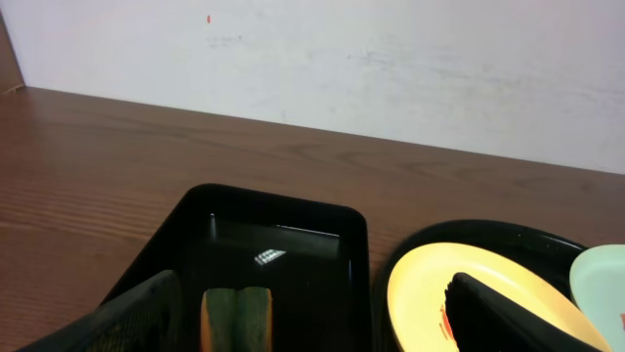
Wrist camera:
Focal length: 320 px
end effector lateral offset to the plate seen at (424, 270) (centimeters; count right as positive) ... 11
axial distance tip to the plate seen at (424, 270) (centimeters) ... 18
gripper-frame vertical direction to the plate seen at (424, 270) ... down
